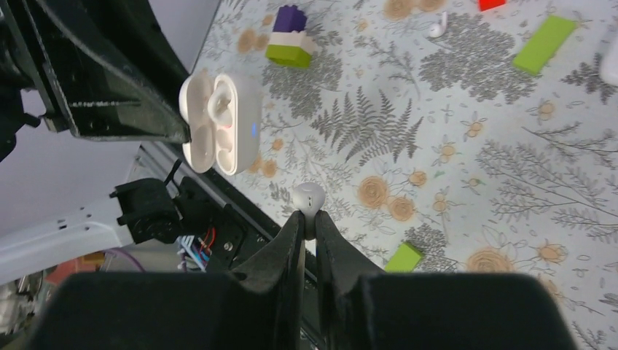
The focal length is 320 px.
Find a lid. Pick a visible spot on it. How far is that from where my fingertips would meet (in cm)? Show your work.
Where the fingertips would meet: pixel (310, 217), depth: about 14.9 cm
Lid: pixel (196, 90), depth: about 18.3 cm
Forward = object depth - fingertip depth = 18.3 - 14.9 = 3.4 cm
Right of the fingertips: about -6.6 cm
Down from the fingertips: about -6.9 cm
Distance = sqrt(forward^2 + right^2 + down^2) = sqrt(3.4^2 + (-6.6)^2 + (-6.9)^2) = 10.1 cm
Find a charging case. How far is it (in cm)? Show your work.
Location: (224, 144)
Opposite edges: (185, 120), (259, 125)
Apparent span = sqrt((259 - 185)^2 + (125 - 120)^2) = 74 px
Actual span: about 4.4 cm
Depth = focal length * actual span / apparent span = 320 * 4.4 / 74 = 19.0 cm
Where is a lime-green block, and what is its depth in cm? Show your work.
Location: (546, 41)
Opposite edges: (533, 35), (555, 52)
Apparent span = sqrt((555 - 533)^2 + (52 - 35)^2) = 28 px
Actual span: about 2.6 cm
Depth = focal length * actual span / apparent span = 320 * 2.6 / 28 = 29.7 cm
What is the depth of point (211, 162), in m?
0.212
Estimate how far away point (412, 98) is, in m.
0.371
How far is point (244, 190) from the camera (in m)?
0.514
